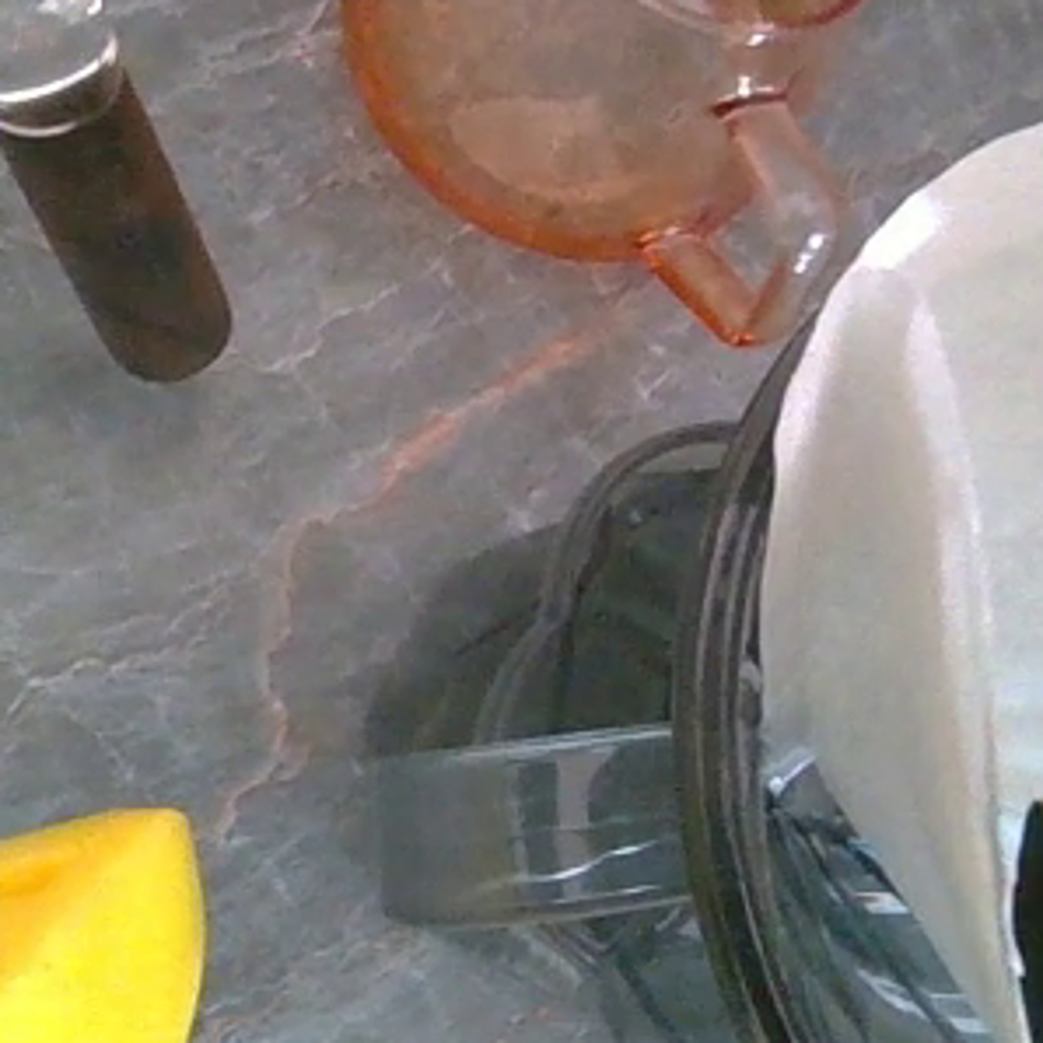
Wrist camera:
Is the brown-tipped handle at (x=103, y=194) under 40 millimetres across? Yes or no?
Answer:
yes
State which way the brown-tipped handle must move sideways for it to be horizontally centred in the photo.
Answer:
right
